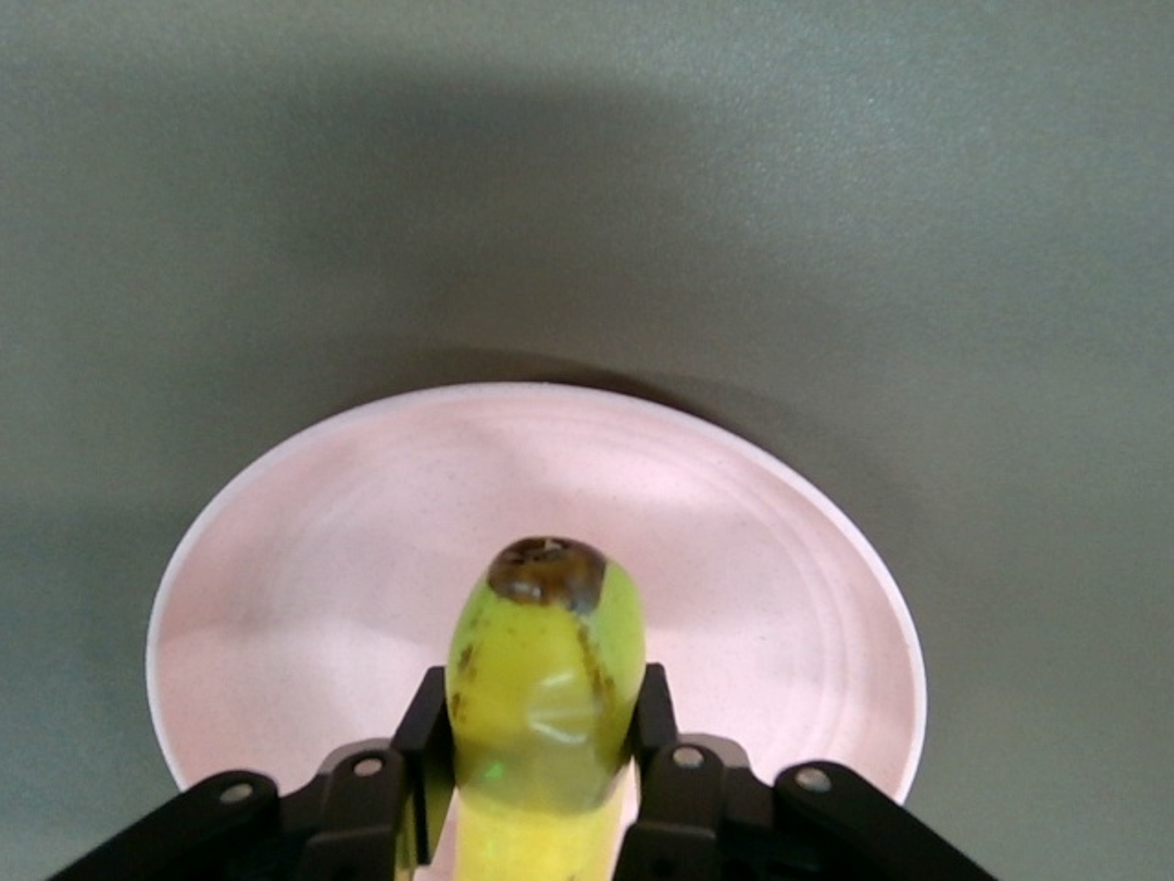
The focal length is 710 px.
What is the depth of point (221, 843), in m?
0.099
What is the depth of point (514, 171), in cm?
15.0
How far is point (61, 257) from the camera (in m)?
0.161
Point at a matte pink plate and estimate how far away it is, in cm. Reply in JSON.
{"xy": [771, 551], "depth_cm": 17.2}
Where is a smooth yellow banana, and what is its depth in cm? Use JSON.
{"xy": [543, 691], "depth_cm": 12.2}
